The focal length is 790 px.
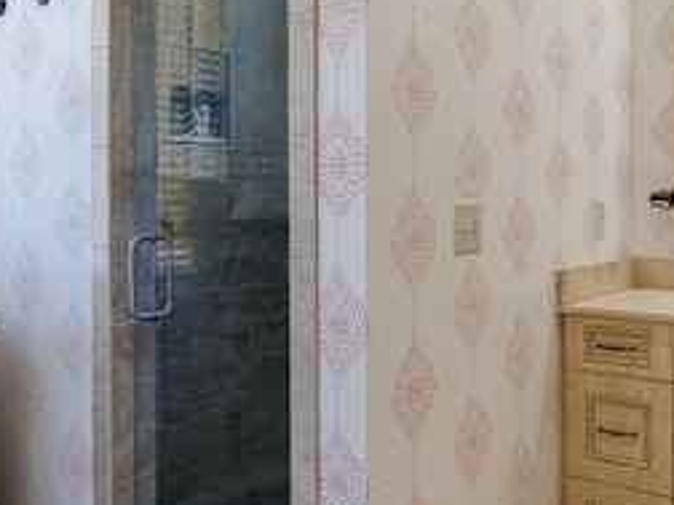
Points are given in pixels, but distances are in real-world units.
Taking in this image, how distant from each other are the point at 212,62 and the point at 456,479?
1.90 metres

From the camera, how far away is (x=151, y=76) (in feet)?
7.76

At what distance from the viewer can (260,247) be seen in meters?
3.34

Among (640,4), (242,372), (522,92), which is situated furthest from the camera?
(242,372)

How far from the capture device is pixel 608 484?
2.29 metres

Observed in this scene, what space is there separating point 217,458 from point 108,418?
106 cm

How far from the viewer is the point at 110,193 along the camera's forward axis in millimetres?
2272

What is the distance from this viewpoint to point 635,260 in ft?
8.86

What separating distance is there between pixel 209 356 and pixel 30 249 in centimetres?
90

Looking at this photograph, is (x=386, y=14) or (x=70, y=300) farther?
(x=70, y=300)

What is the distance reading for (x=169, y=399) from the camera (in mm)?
2928

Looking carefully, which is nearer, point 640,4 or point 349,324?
point 349,324

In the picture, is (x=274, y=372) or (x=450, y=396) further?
(x=274, y=372)

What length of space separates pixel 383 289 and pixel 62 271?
1172 millimetres

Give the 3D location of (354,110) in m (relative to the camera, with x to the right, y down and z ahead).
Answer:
(0.04, -0.30, 1.66)

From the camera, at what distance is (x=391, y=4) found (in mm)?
1683

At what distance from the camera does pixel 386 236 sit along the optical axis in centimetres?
171

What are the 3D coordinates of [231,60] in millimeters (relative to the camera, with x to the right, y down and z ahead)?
(-399, -768, 3191)

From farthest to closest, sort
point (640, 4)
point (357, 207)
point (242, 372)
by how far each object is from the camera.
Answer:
point (242, 372)
point (640, 4)
point (357, 207)

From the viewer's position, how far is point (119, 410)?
7.61 feet

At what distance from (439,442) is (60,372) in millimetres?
1208

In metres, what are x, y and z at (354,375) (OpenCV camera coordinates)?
(0.05, 0.26, 1.70)

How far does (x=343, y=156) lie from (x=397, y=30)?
0.30 meters
